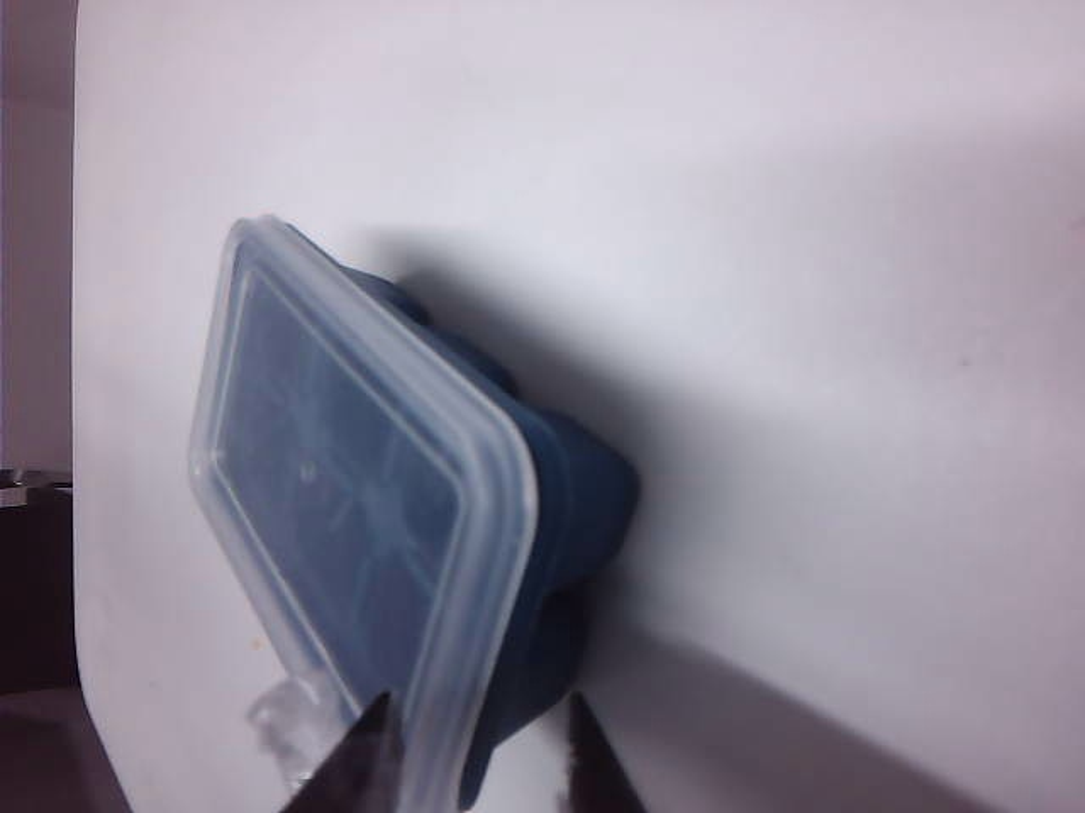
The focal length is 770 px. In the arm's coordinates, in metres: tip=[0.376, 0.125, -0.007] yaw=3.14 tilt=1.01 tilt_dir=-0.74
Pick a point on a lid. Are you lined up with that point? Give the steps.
Lid: pixel (339, 490)
Spot straight below the gripper: (688, 653)
Error right in the picture ~ -0.051 m
Error up in the picture ~ 0.023 m
Picture right, in the arm's axes = (cos(yaw), sin(yaw)) = (cos(3.14), sin(3.14)) = (-1.000, 0.002)
Picture up, in the arm's axes = (-sin(yaw), cos(yaw)) = (-0.002, -1.000)
Move = error right * picture right + error up * picture up = -0.051 * (-1.000, 0.002) + 0.023 * (-0.002, -1.000) = (0.051, -0.023) m
Goal = tip + move = (0.376, 0.125) + (0.051, -0.023) = (0.427, 0.102) m
Distance to move = sqrt(0.051**2 + (-0.023)**2) = 0.056 m
Lined up (within 0.02 m)? 0.056 >= 0.02, so no
